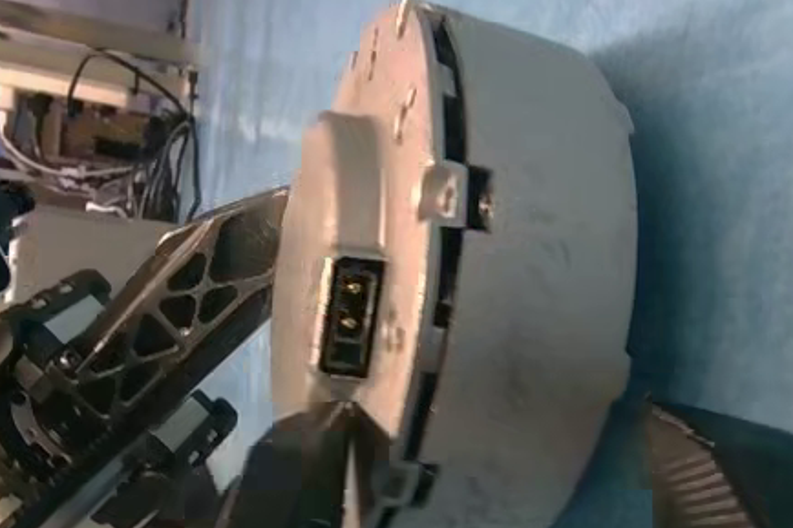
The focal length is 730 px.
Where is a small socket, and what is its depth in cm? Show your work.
Location: (349, 318)
Edge pixels: (340, 375), (358, 258)
Apparent span = sqrt((358 - 340)^2 + (375 - 258)^2) = 118 px
True span: about 1.7 cm
Distance = focal length * true span / apparent span = 730 * 1.7 / 118 = 10.5 cm
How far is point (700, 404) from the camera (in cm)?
9.4
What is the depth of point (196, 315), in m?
0.144
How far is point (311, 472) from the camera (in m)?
0.078
